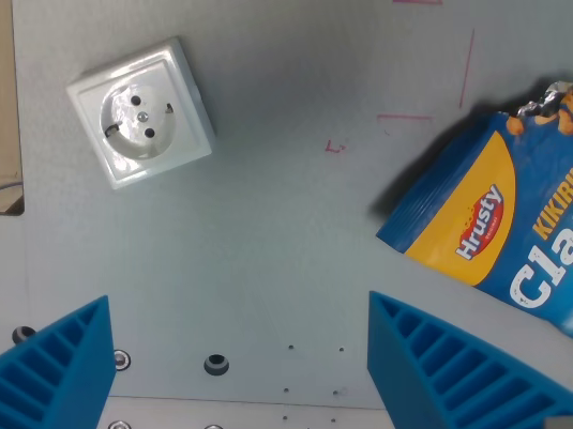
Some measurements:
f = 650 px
Question: Set the gripper width for the white wall socket: how wide is it?
(a) 2.4 cm
(b) 5.9 cm
(c) 3.7 cm
Answer: b

Question: The white wall socket is how far from the camera?
(a) 32.4 cm
(b) 12.5 cm
(c) 7.7 cm
(d) 20.1 cm
Answer: a

